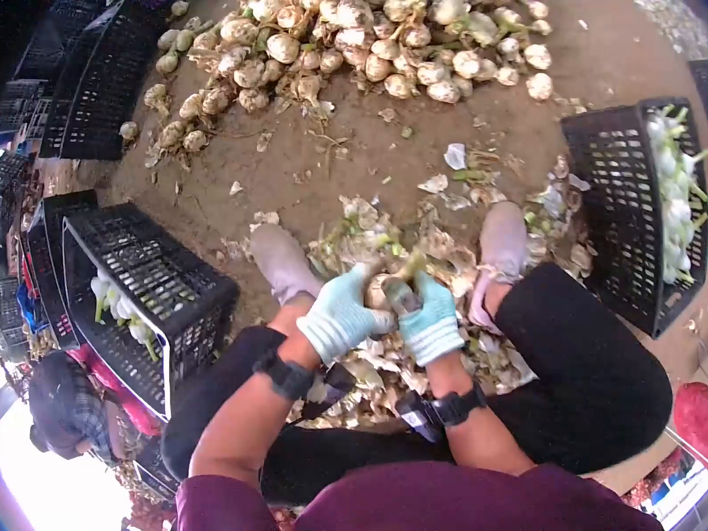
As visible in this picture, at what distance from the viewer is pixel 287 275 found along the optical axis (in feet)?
1.51

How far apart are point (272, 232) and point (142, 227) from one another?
36.4cm

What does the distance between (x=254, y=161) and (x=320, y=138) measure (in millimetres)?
137

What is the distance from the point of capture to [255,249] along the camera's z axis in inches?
18.99

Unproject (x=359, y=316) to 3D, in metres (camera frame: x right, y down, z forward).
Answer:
(0.005, 0.048, 0.259)

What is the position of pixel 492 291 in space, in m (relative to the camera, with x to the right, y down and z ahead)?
(0.231, 0.042, 0.413)

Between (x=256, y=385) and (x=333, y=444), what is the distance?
0.37 metres

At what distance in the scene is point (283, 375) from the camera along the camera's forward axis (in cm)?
23.3

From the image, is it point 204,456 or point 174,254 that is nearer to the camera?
point 204,456

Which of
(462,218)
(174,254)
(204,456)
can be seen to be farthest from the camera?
(174,254)

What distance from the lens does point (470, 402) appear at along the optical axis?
23.6 cm

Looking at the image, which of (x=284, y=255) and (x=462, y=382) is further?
(x=284, y=255)

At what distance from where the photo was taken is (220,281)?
0.52 meters

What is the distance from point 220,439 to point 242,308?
37.8 cm

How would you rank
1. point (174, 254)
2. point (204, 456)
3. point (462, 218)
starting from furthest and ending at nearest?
point (174, 254) > point (462, 218) > point (204, 456)

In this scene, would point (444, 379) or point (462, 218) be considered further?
point (462, 218)

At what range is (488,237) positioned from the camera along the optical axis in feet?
1.44

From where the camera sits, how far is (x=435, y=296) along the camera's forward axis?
26.7 centimetres

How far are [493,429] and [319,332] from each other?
0.683 ft

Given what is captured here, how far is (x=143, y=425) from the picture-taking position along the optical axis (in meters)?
0.73

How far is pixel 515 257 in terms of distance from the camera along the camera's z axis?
16.25 inches

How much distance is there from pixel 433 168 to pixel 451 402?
377mm

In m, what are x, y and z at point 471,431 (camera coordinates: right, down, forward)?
(0.118, 0.171, 0.224)
